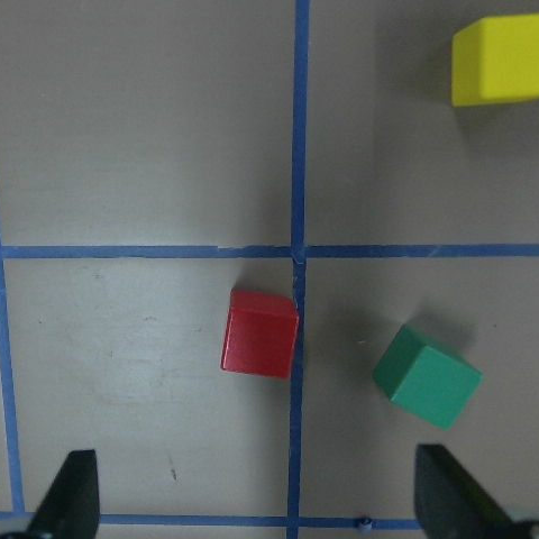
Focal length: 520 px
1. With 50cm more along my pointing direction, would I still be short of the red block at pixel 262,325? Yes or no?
No
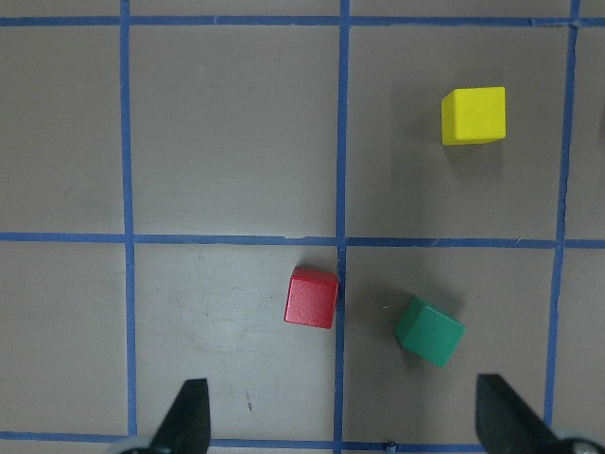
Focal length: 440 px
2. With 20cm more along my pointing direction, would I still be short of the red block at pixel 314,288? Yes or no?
Yes
